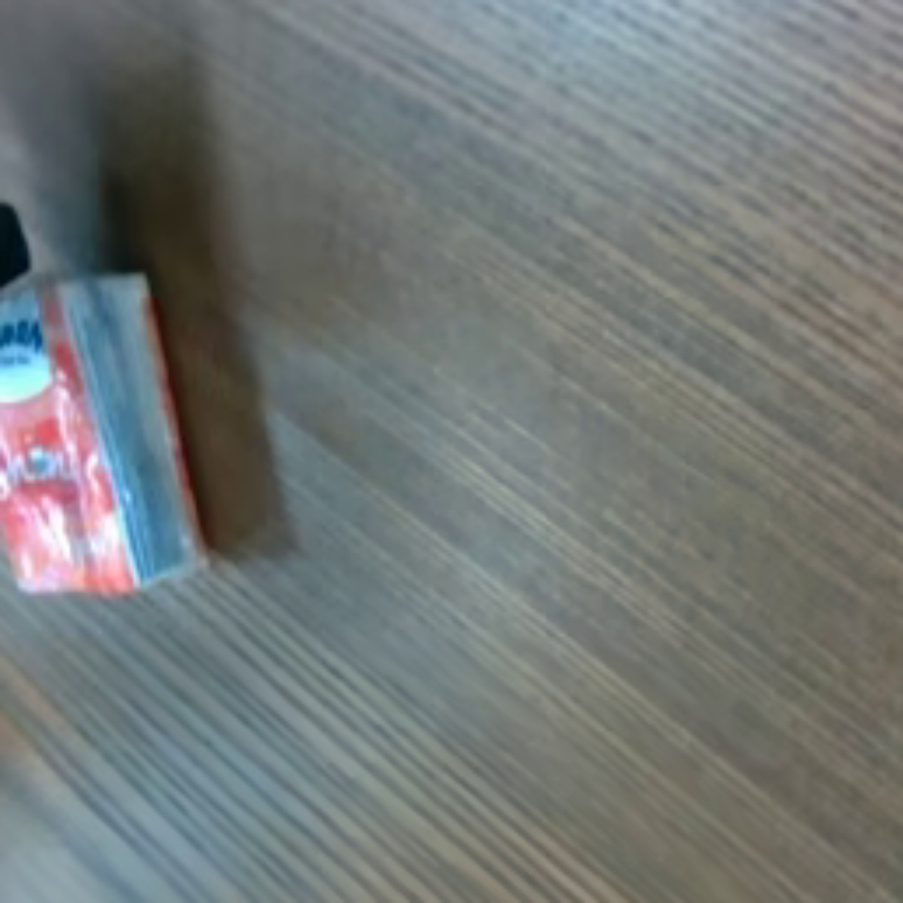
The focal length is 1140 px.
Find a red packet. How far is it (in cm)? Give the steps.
Pixel: (68, 379)
Edge pixels: (44, 284), (119, 593)
Span in pixels = sqrt((119 - 44)^2 + (593 - 284)^2) = 318 px
True span: about 7.5 cm
Distance from the camera = focal length * true span / span in pixels = 1140 * 7.5 / 318 = 26.9 cm
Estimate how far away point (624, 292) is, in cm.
21.6
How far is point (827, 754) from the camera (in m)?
0.222
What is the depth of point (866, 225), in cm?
19.0
